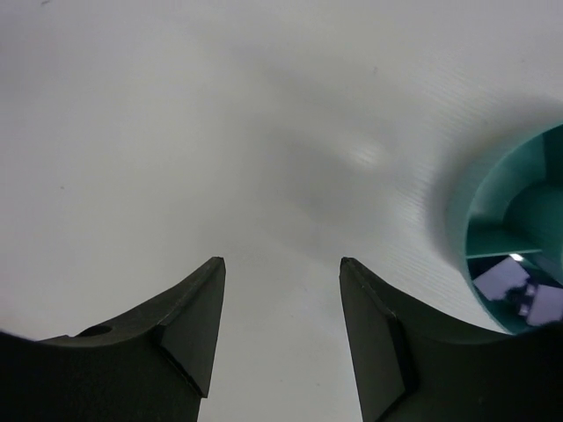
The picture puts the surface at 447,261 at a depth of 30.7 centimeters.
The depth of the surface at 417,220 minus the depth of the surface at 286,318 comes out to -4.9 centimeters.
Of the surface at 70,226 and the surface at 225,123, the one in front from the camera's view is the surface at 225,123.
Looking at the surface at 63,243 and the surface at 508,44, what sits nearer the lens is the surface at 508,44.
